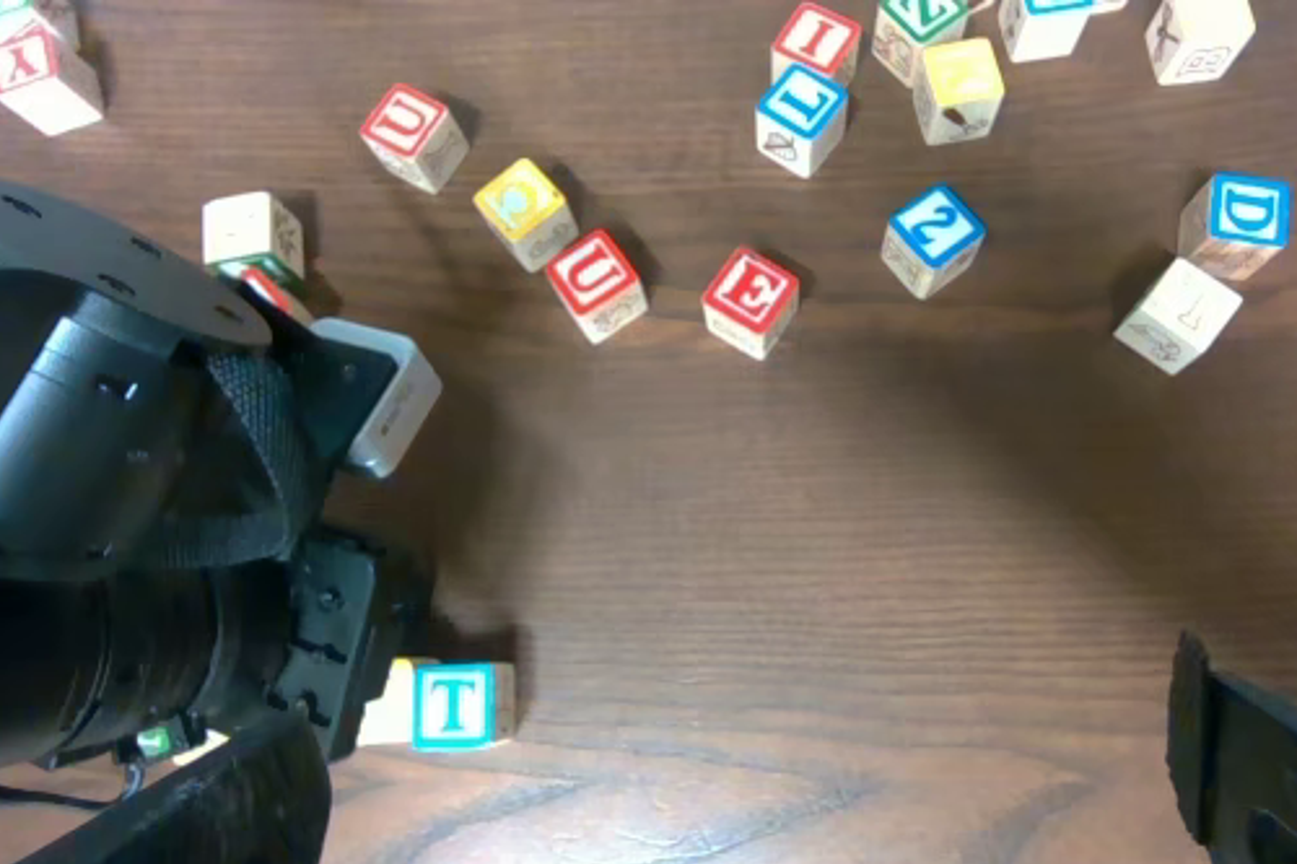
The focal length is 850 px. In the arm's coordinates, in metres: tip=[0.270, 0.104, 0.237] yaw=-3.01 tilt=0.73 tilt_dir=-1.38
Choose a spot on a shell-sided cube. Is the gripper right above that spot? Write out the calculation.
Shell-sided cube: at (522, 203)
Where the gripper would land: (770, 735)
Gap right in the image ≈ -0.103 m
Gap up in the image ≈ 0.216 m
Image right, in the arm's axes = (cos(yaw), sin(yaw)) = (cos(-3.01), sin(-3.01)) = (-0.991, -0.131)
Image up, in the arm's axes = (-sin(yaw), cos(yaw)) = (0.131, -0.991)
Move = gap right × image right + gap up × image up = -0.103 × (-0.991, -0.131) + 0.216 × (0.131, -0.991) = (0.130, -0.201) m
Goal = tip + move = (0.270, 0.104) + (0.130, -0.201) = (0.400, -0.097) m
Distance to move = √(0.130² + (-0.201)²) = 0.239 m
Lined up (within 0.02 m)? 0.239 ≥ 0.02, so no
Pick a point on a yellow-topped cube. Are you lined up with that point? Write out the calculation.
Yellow-topped cube: at (955, 94)
Where the gripper would land: (770, 735)
Gap right in the image ≈ 0.083 m
Gap up in the image ≈ 0.264 m
Image right, in the arm's axes = (cos(yaw), sin(yaw)) = (cos(-3.01), sin(-3.01)) = (-0.991, -0.131)
Image up, in the arm's axes = (-sin(yaw), cos(yaw)) = (0.131, -0.991)
Move = gap right × image right + gap up × image up = 0.083 × (-0.991, -0.131) + 0.264 × (0.131, -0.991) = (-0.048, -0.272) m
Goal = tip + move = (0.270, 0.104) + (-0.048, -0.272) = (0.222, -0.168) m
Distance to move = √((-0.048)² + (-0.272)²) = 0.276 m
Lined up (within 0.02 m)? 0.276 ≥ 0.02, so no
